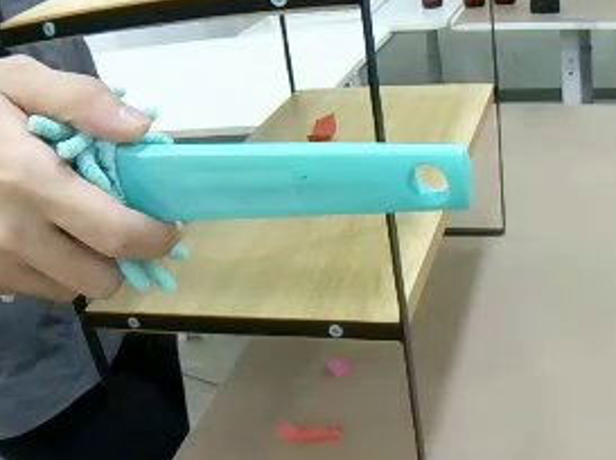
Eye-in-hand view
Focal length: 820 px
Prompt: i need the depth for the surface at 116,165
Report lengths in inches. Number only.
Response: 12.5

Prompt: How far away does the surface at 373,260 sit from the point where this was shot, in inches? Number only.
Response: 19.2

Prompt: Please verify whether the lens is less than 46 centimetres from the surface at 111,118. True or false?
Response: true

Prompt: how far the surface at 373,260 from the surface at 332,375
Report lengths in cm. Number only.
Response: 20.5

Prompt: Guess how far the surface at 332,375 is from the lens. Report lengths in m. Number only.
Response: 0.664

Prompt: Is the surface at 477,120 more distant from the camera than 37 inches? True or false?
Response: false

